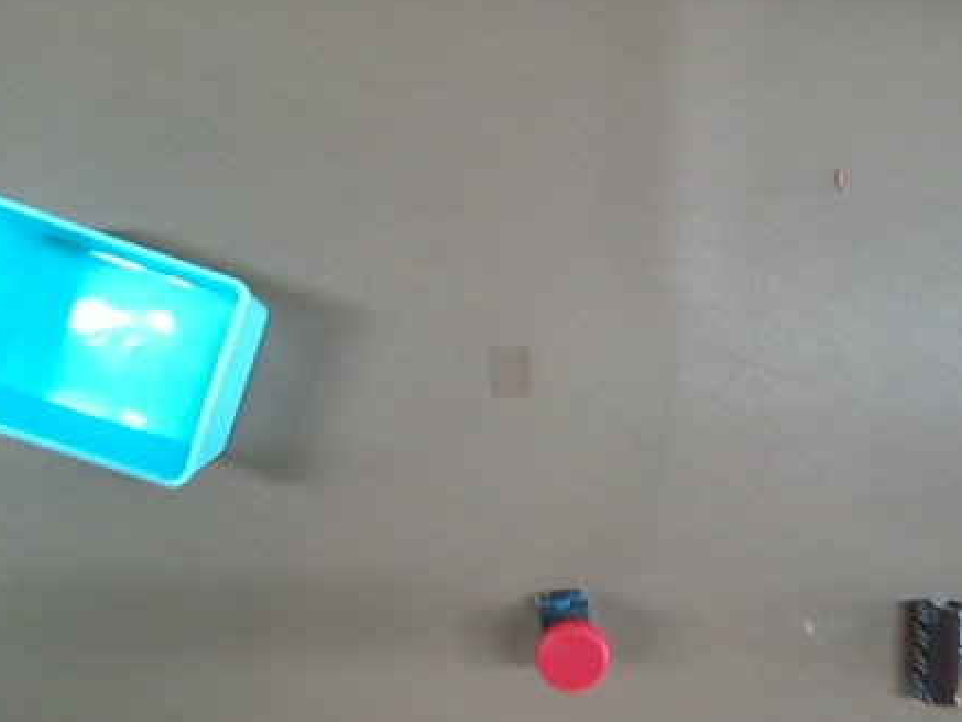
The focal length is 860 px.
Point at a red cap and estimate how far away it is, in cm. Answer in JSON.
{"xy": [573, 652], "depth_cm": 45.1}
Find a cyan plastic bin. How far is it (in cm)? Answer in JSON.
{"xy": [58, 335], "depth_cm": 48.0}
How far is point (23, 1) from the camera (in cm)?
46.9
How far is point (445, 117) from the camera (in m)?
0.49
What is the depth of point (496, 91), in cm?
49.6
